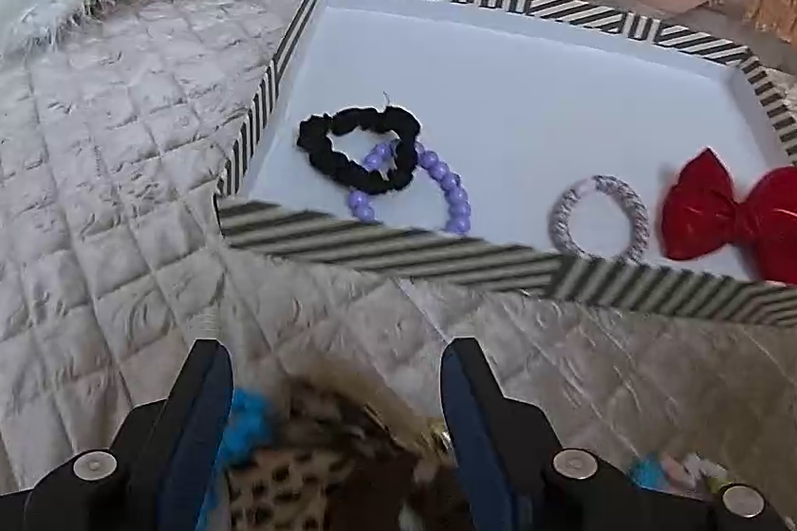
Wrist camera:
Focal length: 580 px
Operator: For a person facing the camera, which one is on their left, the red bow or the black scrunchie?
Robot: The red bow.
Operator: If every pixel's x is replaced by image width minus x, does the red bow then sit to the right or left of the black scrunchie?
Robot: Left.
